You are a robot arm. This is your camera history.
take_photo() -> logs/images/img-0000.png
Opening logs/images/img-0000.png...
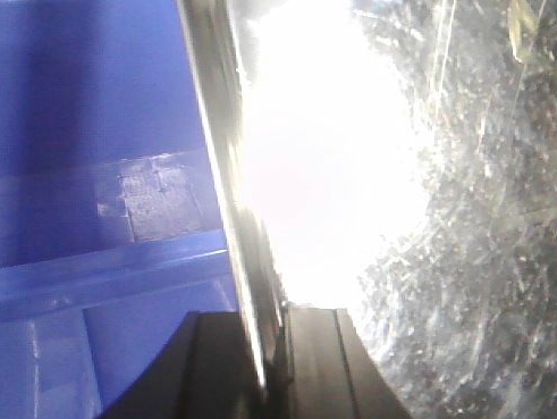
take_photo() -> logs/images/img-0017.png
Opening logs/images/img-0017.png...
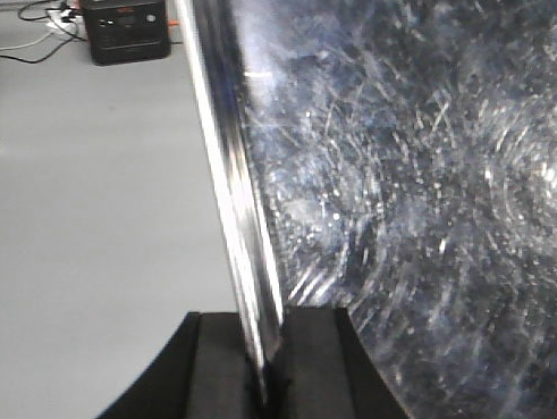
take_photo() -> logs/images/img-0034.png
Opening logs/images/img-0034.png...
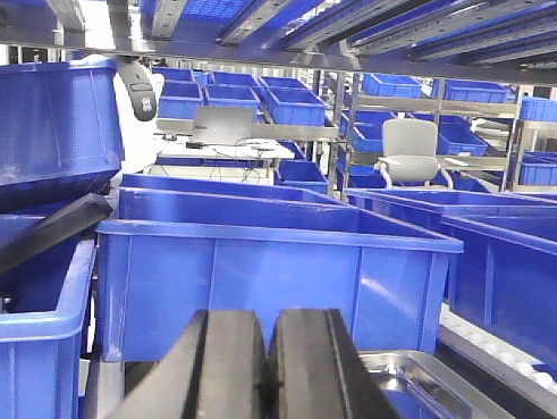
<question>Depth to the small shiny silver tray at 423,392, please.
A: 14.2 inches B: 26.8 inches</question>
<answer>B</answer>
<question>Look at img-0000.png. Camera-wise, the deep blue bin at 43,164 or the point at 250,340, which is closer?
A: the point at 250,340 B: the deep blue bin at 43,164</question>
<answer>A</answer>
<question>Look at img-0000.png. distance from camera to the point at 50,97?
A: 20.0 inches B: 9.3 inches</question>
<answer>A</answer>
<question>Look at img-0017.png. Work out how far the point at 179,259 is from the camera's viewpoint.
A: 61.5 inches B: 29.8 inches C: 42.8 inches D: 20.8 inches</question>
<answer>A</answer>
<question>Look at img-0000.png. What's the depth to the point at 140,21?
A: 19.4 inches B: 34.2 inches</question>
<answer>A</answer>
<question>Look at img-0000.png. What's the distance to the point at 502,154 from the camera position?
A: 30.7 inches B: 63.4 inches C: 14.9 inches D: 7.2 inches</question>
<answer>D</answer>
